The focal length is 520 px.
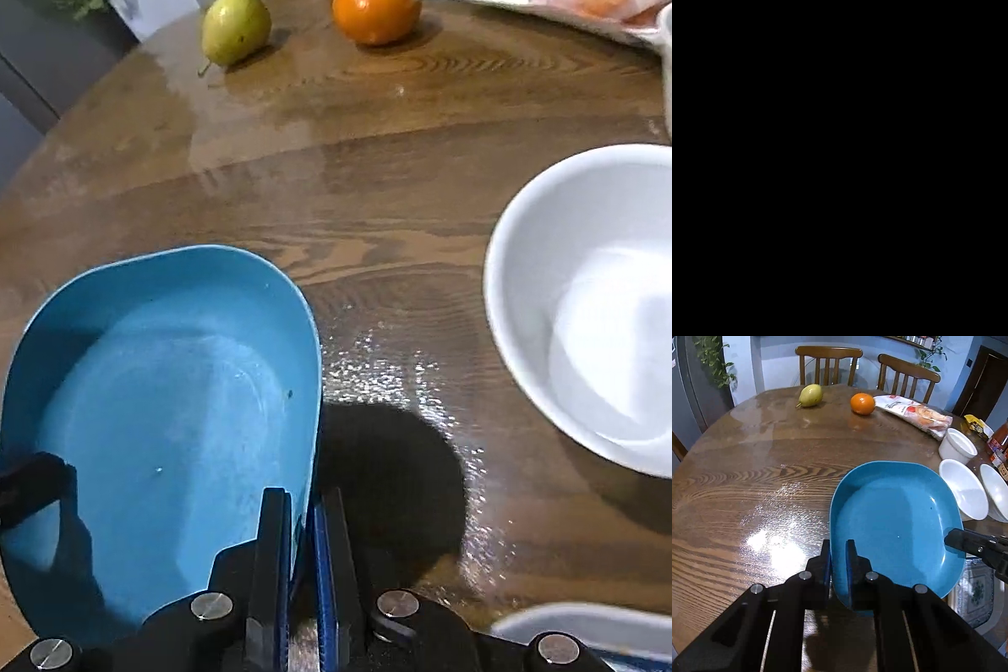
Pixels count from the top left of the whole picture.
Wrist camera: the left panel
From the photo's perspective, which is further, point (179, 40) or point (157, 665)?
point (179, 40)

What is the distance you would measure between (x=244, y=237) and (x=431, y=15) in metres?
0.232

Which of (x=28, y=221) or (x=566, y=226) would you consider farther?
(x=28, y=221)

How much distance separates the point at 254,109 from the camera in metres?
0.342

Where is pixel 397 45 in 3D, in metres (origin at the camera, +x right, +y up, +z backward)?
(0.045, 0.203, -0.324)

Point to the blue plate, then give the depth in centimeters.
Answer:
(167,432), 15.6 centimeters

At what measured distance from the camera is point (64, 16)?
1.009 metres

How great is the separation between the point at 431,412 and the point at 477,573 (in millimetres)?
62

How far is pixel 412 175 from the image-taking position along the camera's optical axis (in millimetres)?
253

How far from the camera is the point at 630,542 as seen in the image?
0.461 ft

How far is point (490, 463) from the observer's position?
17.2 cm

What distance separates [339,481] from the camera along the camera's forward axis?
0.189 meters

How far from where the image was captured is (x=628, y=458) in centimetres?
11.4

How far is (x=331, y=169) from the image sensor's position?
277 mm

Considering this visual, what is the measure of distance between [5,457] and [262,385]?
102 mm

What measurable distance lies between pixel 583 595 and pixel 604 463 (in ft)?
0.147

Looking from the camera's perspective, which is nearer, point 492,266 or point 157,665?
point 157,665

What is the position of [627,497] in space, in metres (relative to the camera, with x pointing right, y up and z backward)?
(0.098, -0.052, -0.148)
